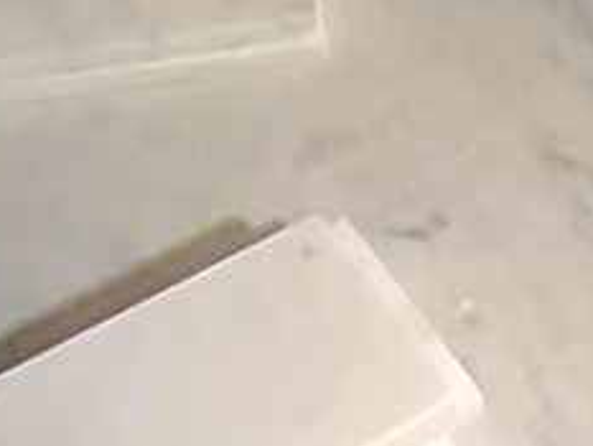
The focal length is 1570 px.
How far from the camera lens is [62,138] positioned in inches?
21.57

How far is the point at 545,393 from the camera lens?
1.570 feet

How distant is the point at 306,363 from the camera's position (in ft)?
1.405

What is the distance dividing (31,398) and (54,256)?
106 millimetres

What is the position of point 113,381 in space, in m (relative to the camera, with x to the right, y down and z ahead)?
(-0.050, 0.043, 0.432)

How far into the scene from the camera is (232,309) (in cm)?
44.1

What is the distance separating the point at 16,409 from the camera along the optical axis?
0.431 meters

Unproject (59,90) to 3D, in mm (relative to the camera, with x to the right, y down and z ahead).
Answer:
(-82, -46, 553)

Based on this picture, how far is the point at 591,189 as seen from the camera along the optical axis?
52.5 centimetres

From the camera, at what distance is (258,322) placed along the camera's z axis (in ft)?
1.435

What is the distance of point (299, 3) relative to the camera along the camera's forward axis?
0.558 meters

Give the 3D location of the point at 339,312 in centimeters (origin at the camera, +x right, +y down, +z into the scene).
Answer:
(1.2, 2.5, 44.0)

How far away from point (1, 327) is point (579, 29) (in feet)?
0.754

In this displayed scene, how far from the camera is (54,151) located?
0.546 m
